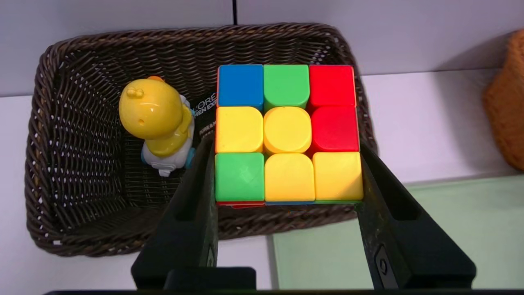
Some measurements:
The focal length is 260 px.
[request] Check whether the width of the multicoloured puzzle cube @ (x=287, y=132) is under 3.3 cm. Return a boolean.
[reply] False
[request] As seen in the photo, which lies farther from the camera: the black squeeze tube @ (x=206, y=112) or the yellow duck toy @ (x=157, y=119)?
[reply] black squeeze tube
